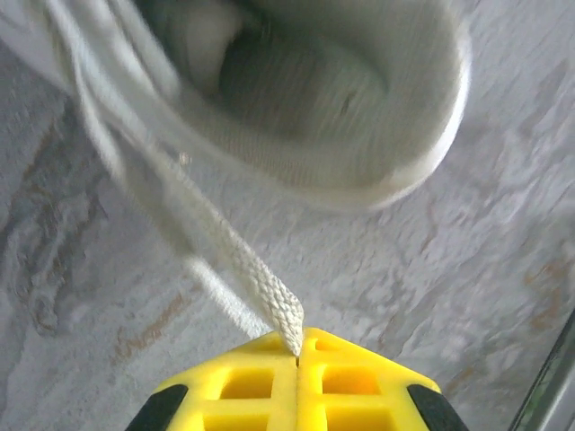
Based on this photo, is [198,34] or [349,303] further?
[349,303]

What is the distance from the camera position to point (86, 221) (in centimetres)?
22.2

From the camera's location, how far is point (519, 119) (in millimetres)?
164

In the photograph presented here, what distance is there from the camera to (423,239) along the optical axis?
179mm

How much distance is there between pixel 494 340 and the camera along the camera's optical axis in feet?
0.575

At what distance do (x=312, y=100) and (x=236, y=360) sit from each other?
13.0cm

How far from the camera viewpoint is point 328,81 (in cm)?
16.4

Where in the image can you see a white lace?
(256,283)

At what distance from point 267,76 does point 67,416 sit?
0.258 meters

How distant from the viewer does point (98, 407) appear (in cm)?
23.2

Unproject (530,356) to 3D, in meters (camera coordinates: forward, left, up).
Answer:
(0.172, -0.118, -0.069)

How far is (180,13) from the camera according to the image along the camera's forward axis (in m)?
0.159

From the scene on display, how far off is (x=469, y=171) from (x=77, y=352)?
263mm

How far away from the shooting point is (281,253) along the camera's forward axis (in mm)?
196

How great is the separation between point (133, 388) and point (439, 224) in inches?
8.34

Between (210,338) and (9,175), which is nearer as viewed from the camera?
(210,338)

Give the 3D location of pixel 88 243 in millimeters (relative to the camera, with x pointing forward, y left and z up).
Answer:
(223, 130, -18)

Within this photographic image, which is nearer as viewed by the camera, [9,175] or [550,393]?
[550,393]
